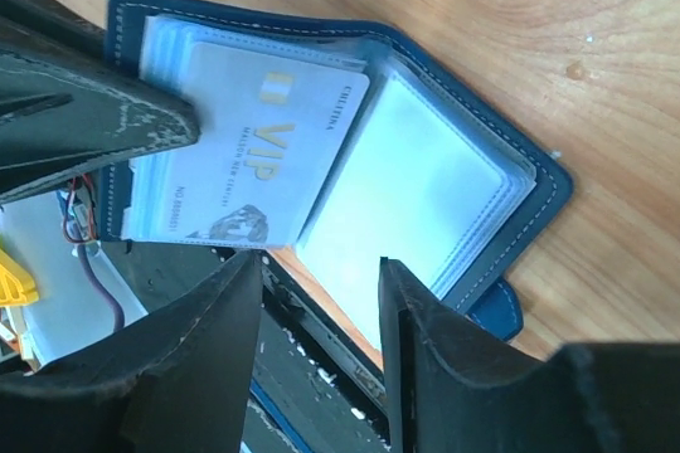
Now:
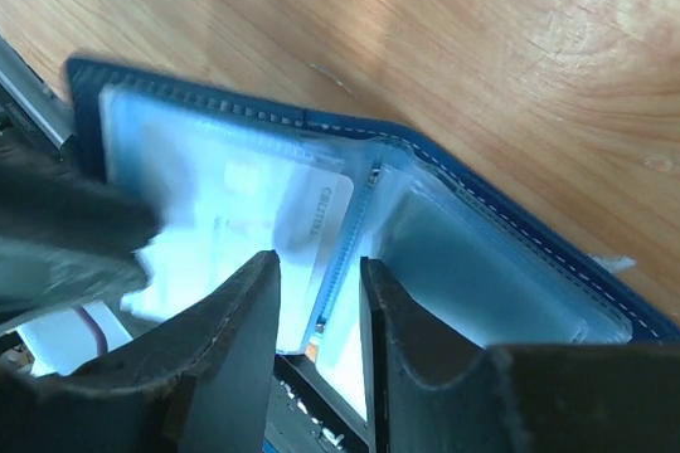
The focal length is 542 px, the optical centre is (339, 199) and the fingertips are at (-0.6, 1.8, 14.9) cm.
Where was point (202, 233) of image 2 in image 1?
[231, 144]
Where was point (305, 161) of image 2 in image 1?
[328, 64]
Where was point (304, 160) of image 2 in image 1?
[327, 63]
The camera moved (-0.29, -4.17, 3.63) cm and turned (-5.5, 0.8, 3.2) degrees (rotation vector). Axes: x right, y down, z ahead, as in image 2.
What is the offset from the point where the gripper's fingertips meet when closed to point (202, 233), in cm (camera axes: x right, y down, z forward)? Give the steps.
Match in image 1: (231, 144)
Lens distortion: small
Without the rotation = (231, 144) rotated by (5.5, -0.8, -3.2) degrees = (217, 97)
Disparity in y = 97 - 233 = -136 px
Pixels from centre = 97 - 199 = -102 px
Depth = (focal length * move down - pixels from centre * move ahead) / disparity = (542 * (-4.17) - (-102) * 3.63) / (-136) = (-2260.14 - (-370.26)) / (-136) = -1889.88 / (-136) = 13.9 cm
Right of the camera = (x - centre x) * depth / focal length = (202 - 339) * 13.9 / 542 = -3.5 cm
Down from the camera = (y - centre y) * depth / focal length = (233 - 199) * 13.9 / 542 = 0.9 cm
From the fingertips = (right, down, depth) - fingertips = (-3.5, 0.9, 13.9) - (-0.6, 1.8, 14.9) = (-2.9, -0.9, -1.0) cm
Would closing now pinch that exact spot? maybe
